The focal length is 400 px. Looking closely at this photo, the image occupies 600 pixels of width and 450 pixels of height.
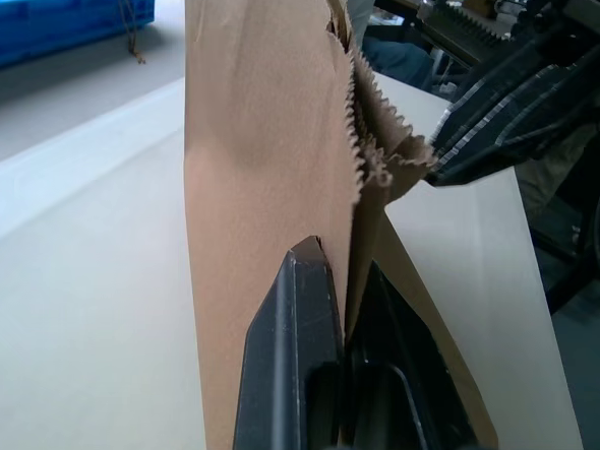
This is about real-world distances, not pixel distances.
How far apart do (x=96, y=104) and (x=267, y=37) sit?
26.7 cm

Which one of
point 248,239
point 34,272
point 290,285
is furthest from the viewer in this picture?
point 34,272

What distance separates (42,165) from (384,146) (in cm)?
26.1

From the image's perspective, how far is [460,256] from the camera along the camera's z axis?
301 mm

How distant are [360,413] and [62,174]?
25.8cm

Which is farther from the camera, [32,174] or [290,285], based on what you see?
[32,174]

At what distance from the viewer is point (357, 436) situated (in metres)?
0.064

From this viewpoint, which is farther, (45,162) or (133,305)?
(45,162)

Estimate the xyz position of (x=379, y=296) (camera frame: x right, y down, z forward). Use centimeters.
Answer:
(1.4, 1.2, 7.0)

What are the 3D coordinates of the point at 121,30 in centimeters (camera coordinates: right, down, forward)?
(-19.9, -21.7, 44.0)

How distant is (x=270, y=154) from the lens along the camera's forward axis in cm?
11.7

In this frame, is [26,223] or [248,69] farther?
[26,223]

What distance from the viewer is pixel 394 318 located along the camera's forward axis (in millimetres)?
66

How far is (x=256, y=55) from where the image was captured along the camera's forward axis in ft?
0.412

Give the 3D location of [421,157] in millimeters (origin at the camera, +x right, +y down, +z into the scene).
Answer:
(20, -11, 67)

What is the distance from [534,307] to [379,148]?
0.266 metres

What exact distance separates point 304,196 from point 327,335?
0.043 metres

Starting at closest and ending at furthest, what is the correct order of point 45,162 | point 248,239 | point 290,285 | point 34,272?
point 290,285 → point 248,239 → point 34,272 → point 45,162

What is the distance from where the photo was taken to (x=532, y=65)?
12.2 centimetres

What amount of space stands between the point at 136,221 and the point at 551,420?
0.256m

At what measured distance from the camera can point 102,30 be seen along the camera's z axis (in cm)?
41.6

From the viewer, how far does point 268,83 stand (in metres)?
0.118

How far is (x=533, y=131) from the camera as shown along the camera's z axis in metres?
0.113
